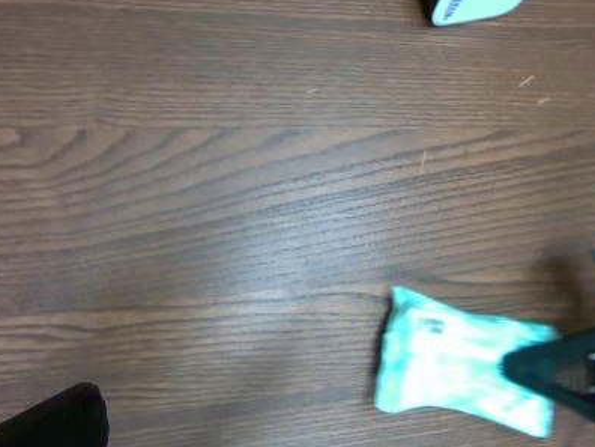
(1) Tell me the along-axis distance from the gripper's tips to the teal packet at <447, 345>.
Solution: 21.4 cm
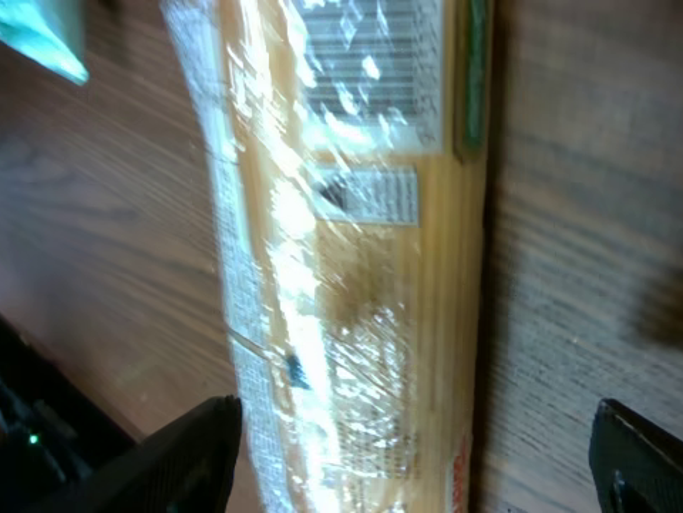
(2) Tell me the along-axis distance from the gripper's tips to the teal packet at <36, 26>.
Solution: 8.5 cm
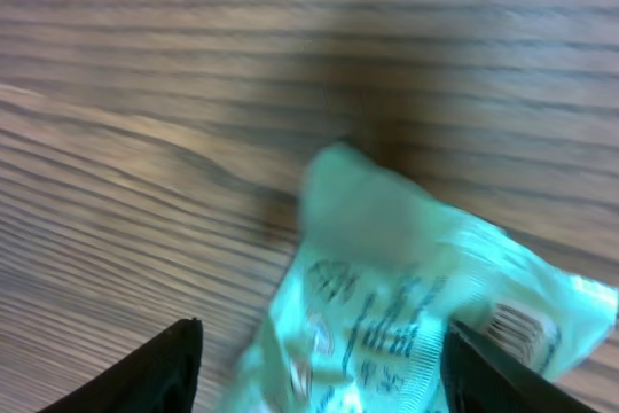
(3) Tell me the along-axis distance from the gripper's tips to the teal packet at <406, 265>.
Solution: 1.4 cm
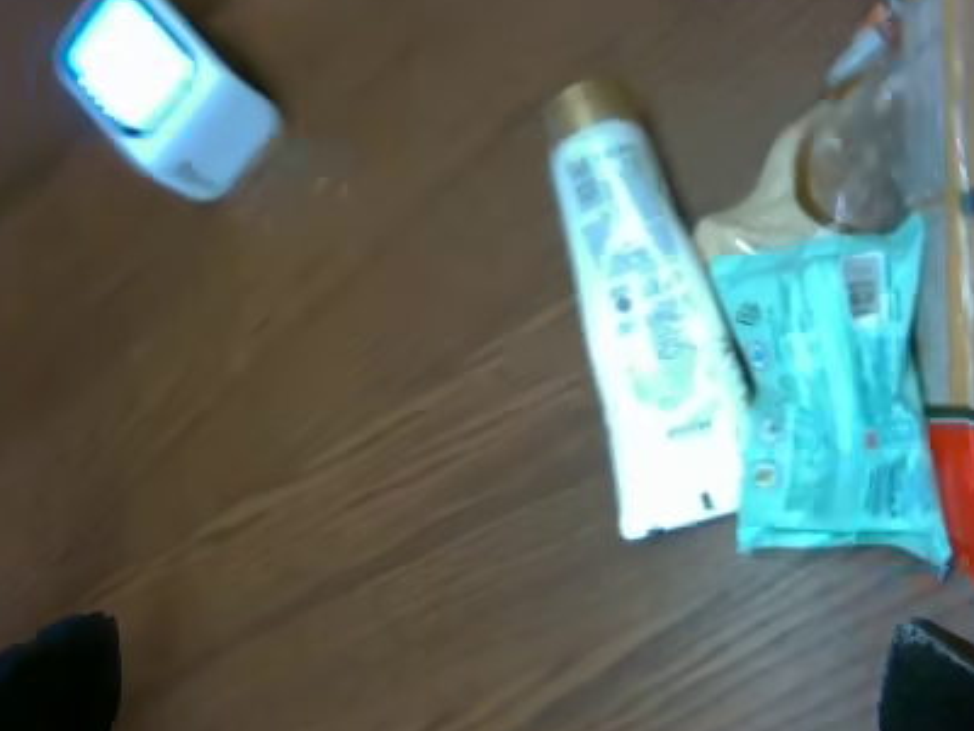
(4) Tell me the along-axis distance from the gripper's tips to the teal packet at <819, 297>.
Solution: 22.5 cm
